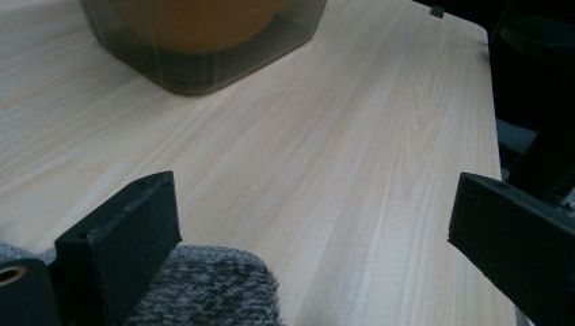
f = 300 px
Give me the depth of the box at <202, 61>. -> approximately 20.9 cm
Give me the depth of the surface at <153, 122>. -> approximately 20.2 cm
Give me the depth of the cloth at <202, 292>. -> approximately 11.8 cm
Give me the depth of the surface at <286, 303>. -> approximately 14.0 cm
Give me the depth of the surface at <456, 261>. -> approximately 17.3 cm
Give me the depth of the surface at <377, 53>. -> approximately 33.7 cm
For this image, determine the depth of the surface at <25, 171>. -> approximately 15.9 cm
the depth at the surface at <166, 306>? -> approximately 11.1 cm
